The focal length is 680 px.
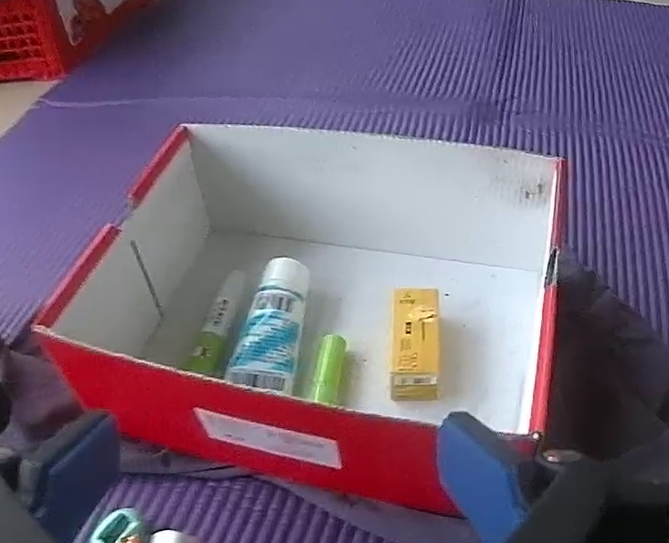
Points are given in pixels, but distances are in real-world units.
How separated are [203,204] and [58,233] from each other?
18.1 cm

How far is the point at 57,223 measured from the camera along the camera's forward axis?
2.070 feet

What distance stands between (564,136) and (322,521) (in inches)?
18.53

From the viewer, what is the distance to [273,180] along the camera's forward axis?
1.658 feet

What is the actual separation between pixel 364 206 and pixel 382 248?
0.138 feet

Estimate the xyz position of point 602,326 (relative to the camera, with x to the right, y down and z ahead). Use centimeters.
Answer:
(18.8, 3.8, 44.9)

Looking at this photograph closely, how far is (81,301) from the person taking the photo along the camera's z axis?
396 millimetres

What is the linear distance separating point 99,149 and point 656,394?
0.62 metres

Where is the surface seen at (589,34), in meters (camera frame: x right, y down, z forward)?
(0.356, -0.325, 0.857)

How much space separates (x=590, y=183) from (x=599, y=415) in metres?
0.28

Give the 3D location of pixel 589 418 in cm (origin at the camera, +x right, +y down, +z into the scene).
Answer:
(15.9, 9.1, 39.5)

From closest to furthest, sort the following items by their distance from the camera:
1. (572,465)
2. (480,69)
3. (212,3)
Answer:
(572,465)
(480,69)
(212,3)

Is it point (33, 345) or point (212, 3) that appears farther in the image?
point (212, 3)

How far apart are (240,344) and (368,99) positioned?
404mm

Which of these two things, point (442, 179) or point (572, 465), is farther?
point (442, 179)

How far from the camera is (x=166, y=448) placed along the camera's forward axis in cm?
41.8

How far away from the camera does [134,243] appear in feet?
1.47

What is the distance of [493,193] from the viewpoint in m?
0.46

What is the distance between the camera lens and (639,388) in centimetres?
40.6

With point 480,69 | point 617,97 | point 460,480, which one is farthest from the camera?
point 480,69

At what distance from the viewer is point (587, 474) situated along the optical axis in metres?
0.09

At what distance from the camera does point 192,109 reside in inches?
30.61
